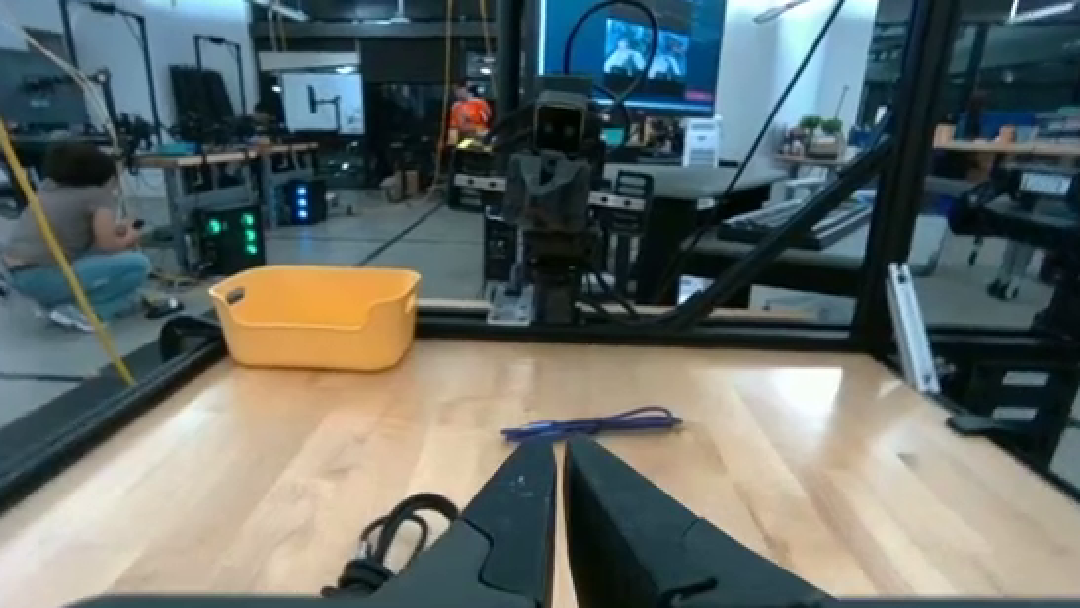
Estimate the yellow plastic bin's real width, not how big it looks in the image. Measure in metres. A rough figure will do. Tell me briefly.
Width-wise, the yellow plastic bin comes in at 0.20 m.
The yellow plastic bin is how far from the camera? Measure in metres. A rough figure will do. Tell me briefly.
The yellow plastic bin is at a depth of 0.64 m.
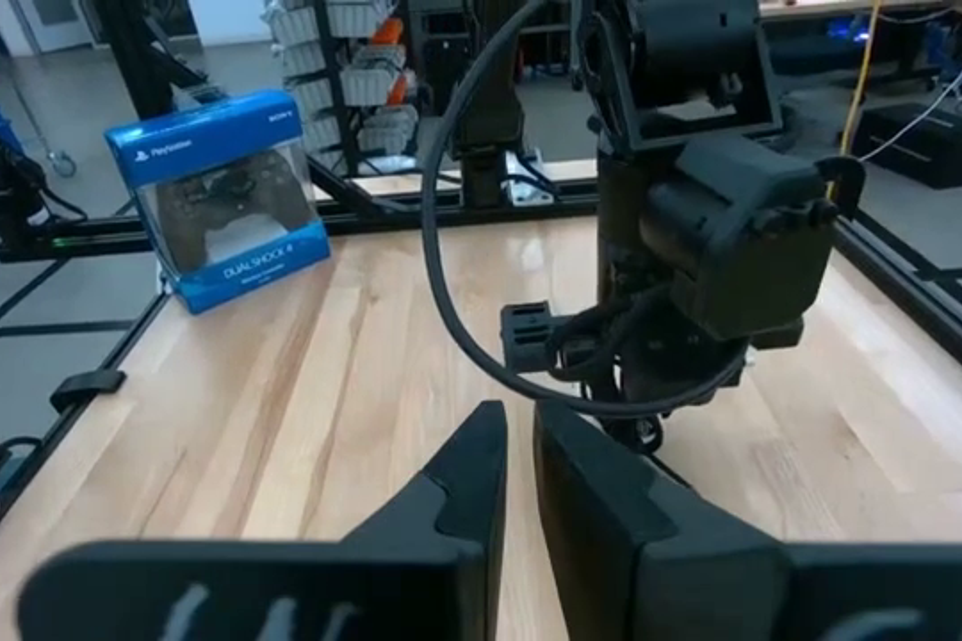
Estimate the blue box located at <211, 159>'s real width, not how big it looks in the image. Measure in metres. A rough figure will do. Tell me briefly.
Width-wise, the blue box located at <211, 159> comes in at 0.17 m.
The blue box located at <211, 159> is how far from the camera? Measure in metres. A rough figure will do. Tell me briefly.
The blue box located at <211, 159> is at a depth of 0.54 m.
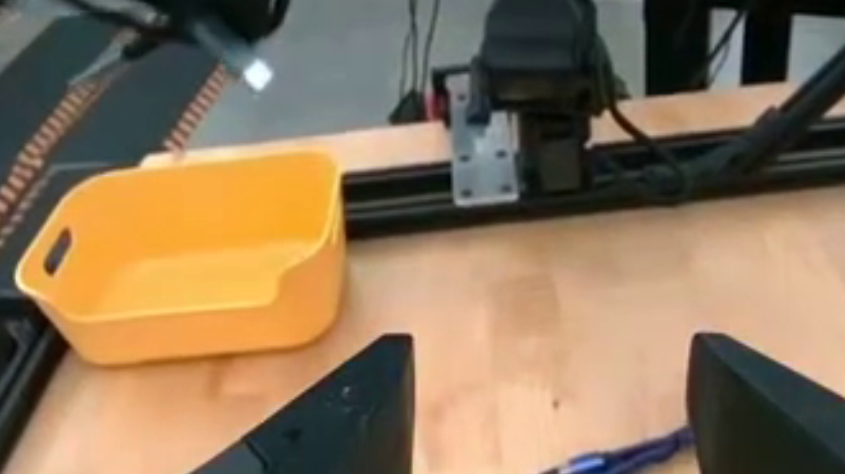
The yellow bin is how far from the camera? Measure in metres. A rough figure will do. Tell me briefly.
The yellow bin is at a depth of 0.63 m.
